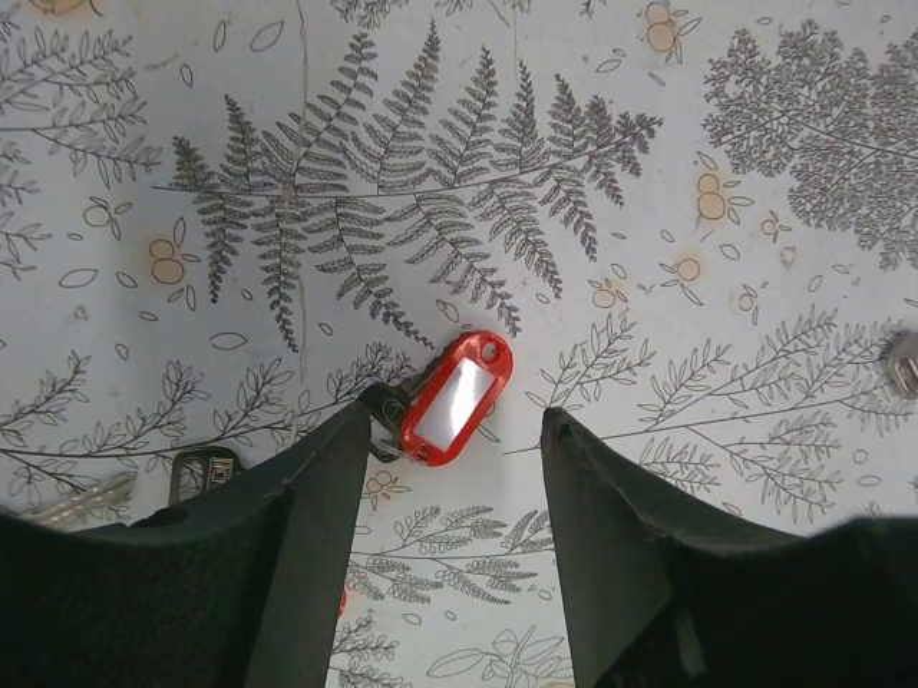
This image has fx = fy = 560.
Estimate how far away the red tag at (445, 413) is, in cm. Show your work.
Actual size ≈ 4.8 cm
Edge pixels: (416, 458), (497, 336)
Size in the image = sqrt((497 - 416)^2 + (458 - 336)^2) = 146 px
Depth = focal length * actual size / size in the image = 560 * 4.8 / 146 = 18.4 cm
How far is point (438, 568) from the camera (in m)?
0.19
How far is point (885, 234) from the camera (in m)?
0.21
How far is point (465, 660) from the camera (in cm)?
19.4
